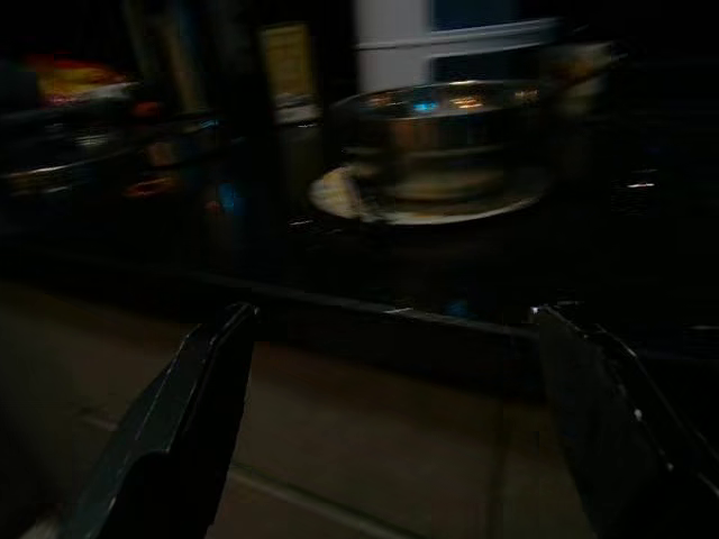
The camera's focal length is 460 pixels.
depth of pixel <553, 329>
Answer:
96 mm
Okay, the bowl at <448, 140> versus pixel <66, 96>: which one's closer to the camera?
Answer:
The bowl at <448, 140>
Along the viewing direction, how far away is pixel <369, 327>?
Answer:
241 mm
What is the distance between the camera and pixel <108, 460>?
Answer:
62 mm
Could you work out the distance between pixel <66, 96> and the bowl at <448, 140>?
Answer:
841 mm
